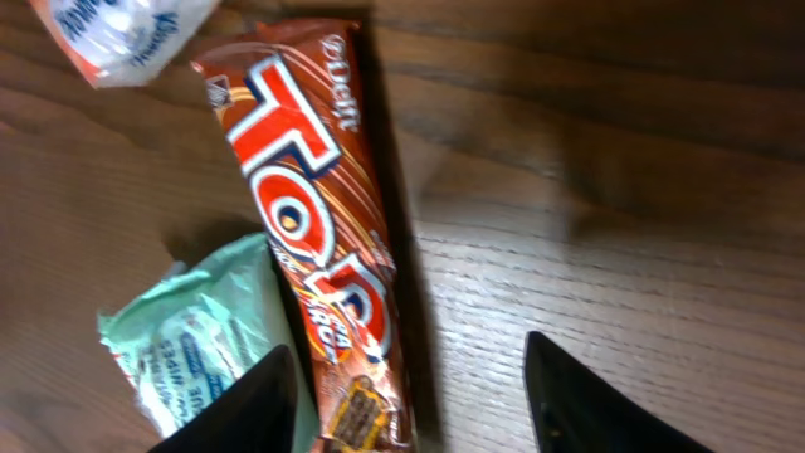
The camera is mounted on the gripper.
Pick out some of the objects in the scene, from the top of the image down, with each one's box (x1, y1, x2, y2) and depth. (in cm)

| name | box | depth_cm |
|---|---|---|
| white candy packet | [29, 0, 219, 88] | 12.0 |
| brown candy bar wrapper | [194, 19, 414, 452] | 11.1 |
| light green candy packet | [98, 234, 319, 452] | 14.3 |

